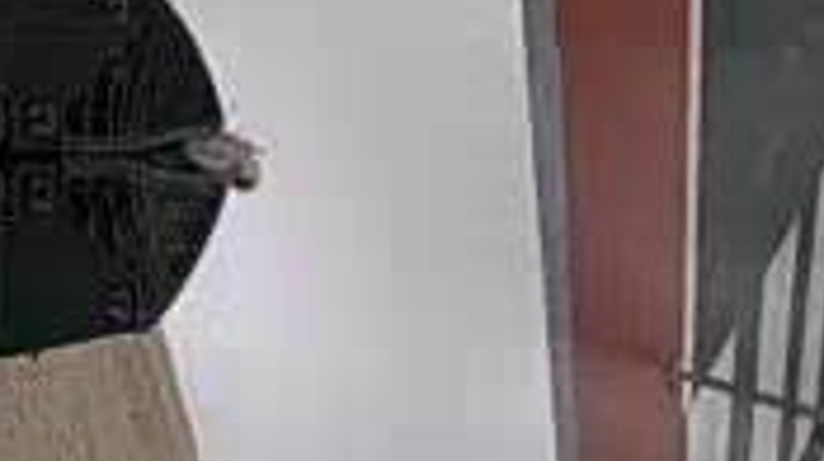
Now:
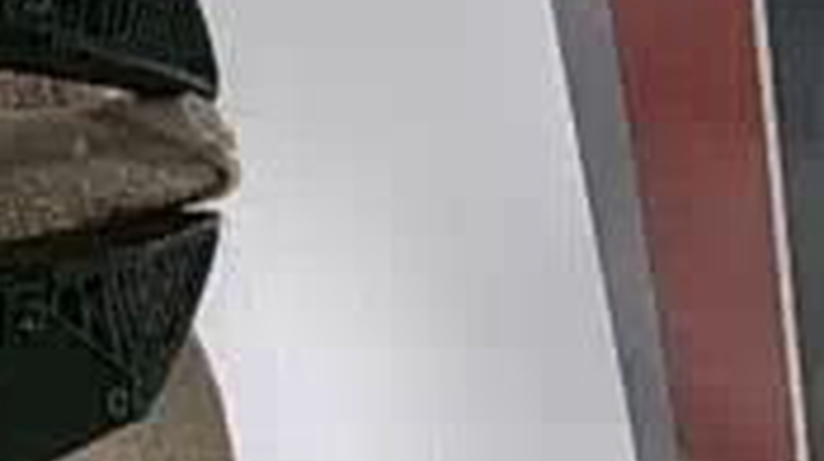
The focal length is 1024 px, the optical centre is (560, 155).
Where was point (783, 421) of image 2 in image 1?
[675, 314]
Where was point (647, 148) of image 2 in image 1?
[573, 44]
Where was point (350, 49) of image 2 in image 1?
[330, 19]
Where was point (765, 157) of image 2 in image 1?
[686, 62]
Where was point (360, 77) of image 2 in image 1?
[336, 45]
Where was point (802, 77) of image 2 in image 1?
out of view
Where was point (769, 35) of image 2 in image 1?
out of view
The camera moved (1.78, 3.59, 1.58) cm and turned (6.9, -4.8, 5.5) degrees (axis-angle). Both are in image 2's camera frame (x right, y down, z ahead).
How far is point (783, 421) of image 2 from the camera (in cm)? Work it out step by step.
In image 1: (675, 314)
Lens distortion: small
With the camera's turn undone = (675, 314) rotated by (-6.9, 4.8, -5.5) degrees = (789, 430)
Disparity in y = 430 - 421 = 9 px, too small to triangulate
Estimated depth ≈ 344.9 cm
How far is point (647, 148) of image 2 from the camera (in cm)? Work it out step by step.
In image 1: (573, 44)
Lens distortion: small
With the camera's turn undone = (573, 44) rotated by (-6.9, 4.8, -5.5) degrees = (654, 163)
Disparity in y = 163 - 148 = 15 px
Pixels from centre = 163 - 155 = 8 px
Depth = (focal length * move down - pixels from centre * move ahead) / disparity = (1024 * 3.59 - 8 * 1.58) / 15 = (3676.16 - 12.64) / 15 = 3663.52 / 15 = 244.2 cm
